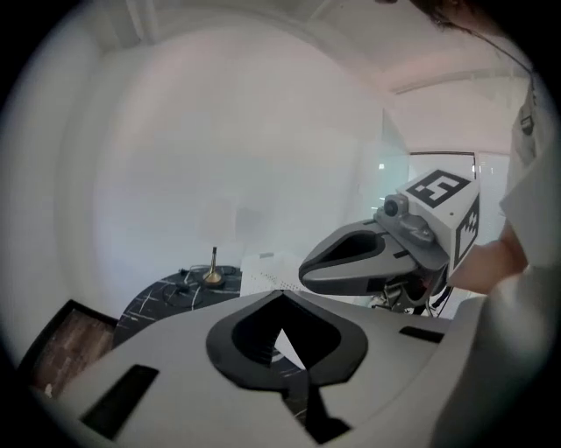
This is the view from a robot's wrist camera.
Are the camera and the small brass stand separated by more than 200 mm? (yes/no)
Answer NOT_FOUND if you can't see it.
Yes
